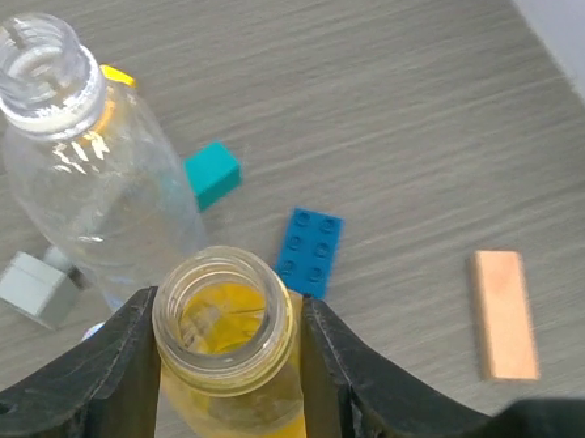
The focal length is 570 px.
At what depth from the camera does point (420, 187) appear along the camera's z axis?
0.377 m

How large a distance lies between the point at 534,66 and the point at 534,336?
20.3 centimetres

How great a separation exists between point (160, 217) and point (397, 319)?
17.8 cm

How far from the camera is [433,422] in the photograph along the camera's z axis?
70 mm

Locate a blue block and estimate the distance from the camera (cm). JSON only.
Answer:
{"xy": [308, 249], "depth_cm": 33.2}

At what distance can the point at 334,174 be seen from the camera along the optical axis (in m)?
0.379

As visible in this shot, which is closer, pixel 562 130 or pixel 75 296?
pixel 75 296

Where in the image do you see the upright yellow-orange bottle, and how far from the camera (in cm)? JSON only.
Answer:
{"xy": [242, 382], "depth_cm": 13.6}

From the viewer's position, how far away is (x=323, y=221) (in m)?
0.338

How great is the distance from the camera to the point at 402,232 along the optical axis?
36.2 cm

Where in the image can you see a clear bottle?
(80, 179)

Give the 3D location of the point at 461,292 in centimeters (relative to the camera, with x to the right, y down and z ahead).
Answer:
(10.0, 4.4, 34.6)

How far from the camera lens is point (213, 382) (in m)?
0.136

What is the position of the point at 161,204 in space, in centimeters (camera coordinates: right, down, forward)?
(-4.9, -0.5, 20.7)

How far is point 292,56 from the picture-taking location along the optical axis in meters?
0.424

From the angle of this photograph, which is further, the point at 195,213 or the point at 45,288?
the point at 45,288

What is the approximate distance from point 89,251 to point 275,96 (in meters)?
0.234

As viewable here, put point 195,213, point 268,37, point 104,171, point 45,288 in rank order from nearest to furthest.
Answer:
point 104,171 < point 195,213 < point 45,288 < point 268,37

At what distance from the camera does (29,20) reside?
15.8 centimetres

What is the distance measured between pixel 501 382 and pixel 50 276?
0.853 feet

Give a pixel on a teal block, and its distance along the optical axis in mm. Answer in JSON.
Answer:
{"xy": [212, 174], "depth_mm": 349}

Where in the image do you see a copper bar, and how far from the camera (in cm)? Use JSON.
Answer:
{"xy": [504, 314], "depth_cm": 32.5}
